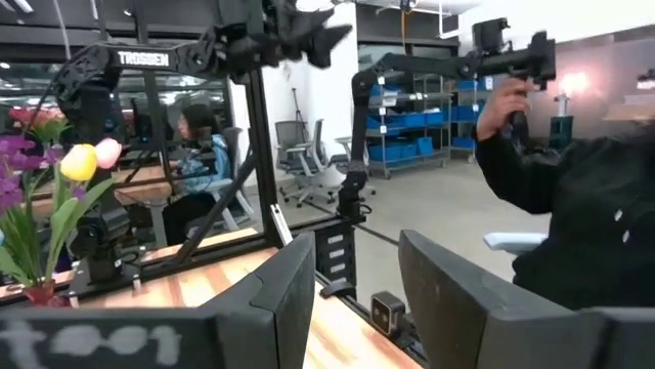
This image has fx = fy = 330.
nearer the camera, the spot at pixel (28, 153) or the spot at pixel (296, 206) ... the spot at pixel (28, 153)
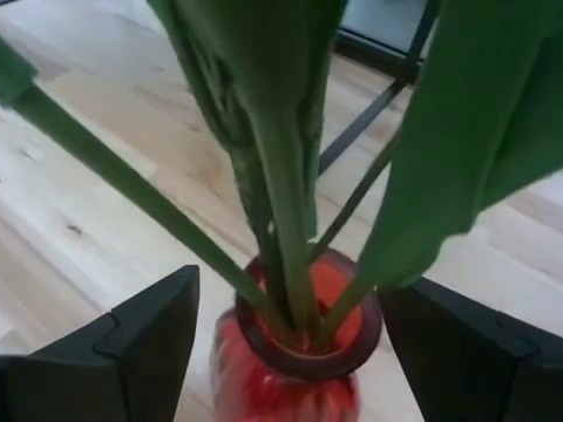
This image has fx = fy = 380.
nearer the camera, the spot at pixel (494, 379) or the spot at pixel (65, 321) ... the spot at pixel (494, 379)
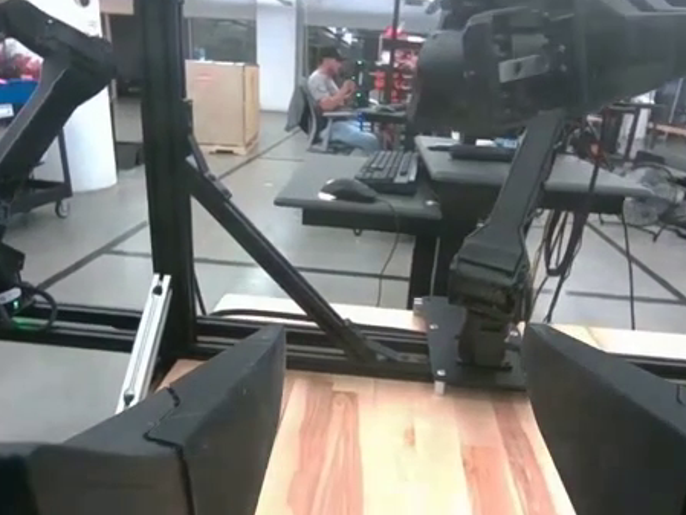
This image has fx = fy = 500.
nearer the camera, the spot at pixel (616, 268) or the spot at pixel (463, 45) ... the spot at pixel (463, 45)
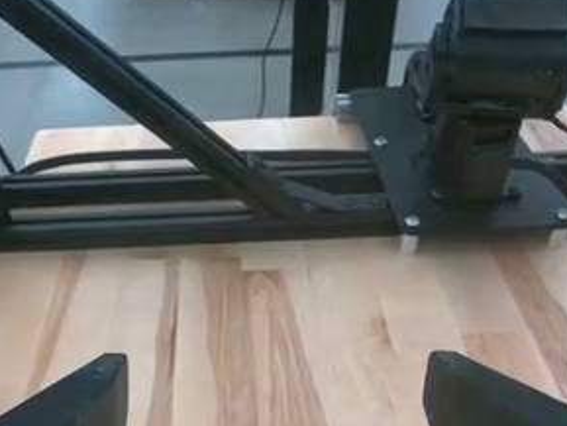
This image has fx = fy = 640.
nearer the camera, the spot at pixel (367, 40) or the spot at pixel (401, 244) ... the spot at pixel (401, 244)
